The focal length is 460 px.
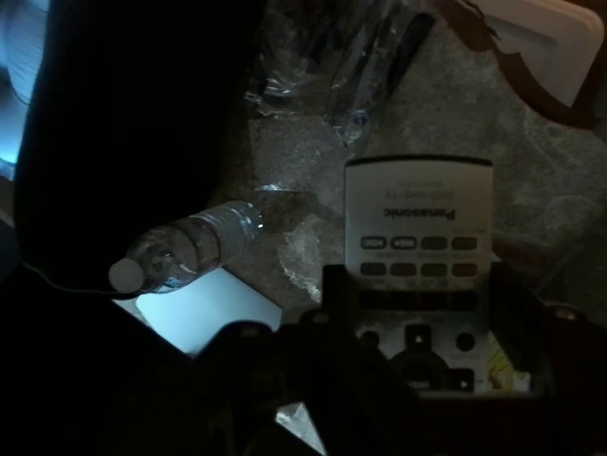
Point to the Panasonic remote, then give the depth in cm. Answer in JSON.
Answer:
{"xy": [419, 256], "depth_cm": 15.3}

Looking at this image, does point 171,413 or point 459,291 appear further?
point 459,291

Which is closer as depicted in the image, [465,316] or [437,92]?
[465,316]

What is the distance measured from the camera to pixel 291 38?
42.3 centimetres

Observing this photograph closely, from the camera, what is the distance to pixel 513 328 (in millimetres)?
137

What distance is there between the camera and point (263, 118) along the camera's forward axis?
506 mm

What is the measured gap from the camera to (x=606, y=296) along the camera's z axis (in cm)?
32.7

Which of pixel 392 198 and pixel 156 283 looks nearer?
pixel 392 198

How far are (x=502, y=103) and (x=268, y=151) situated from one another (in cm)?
24.4

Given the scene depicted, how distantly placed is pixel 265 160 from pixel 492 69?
0.812 ft

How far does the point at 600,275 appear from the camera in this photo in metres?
0.339

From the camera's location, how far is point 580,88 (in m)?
0.700

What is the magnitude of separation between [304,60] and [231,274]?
0.861ft

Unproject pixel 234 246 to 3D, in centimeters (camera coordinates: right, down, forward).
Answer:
(-7.1, 1.9, 49.0)

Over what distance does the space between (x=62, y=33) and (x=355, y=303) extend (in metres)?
0.358

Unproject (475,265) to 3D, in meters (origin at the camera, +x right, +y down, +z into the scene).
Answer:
(0.057, 0.013, 0.152)

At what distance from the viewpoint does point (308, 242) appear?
0.519m

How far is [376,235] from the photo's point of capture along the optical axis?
156 mm
